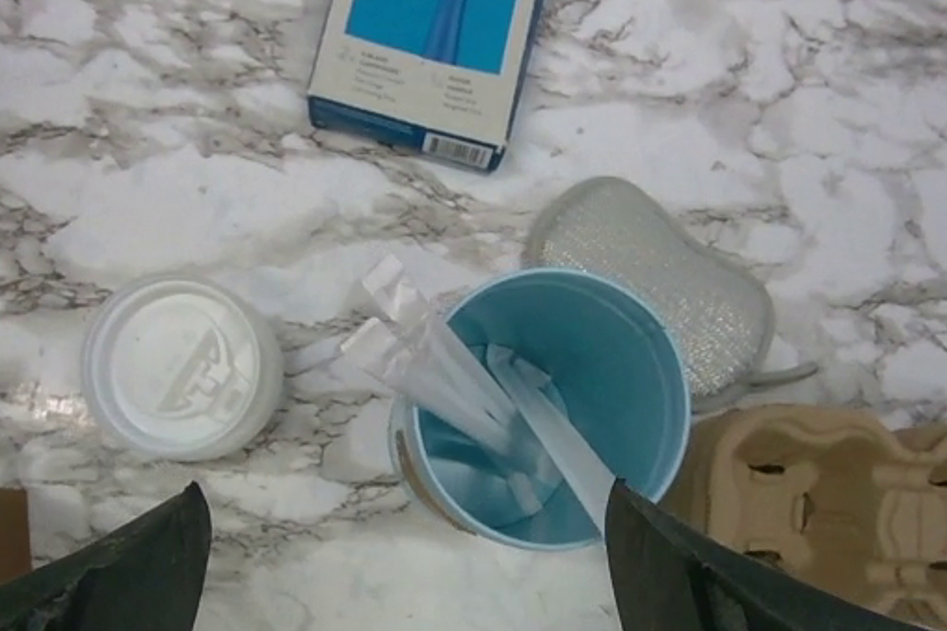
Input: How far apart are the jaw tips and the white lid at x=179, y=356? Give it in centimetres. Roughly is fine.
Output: I'd put it at 26 cm.
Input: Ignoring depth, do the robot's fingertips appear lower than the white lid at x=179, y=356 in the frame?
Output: Yes.
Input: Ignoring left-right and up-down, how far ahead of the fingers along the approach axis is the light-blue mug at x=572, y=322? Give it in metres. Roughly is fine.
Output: 0.16 m ahead.
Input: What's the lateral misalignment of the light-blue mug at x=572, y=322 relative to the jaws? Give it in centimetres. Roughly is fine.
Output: My estimate is 7 cm to the right.
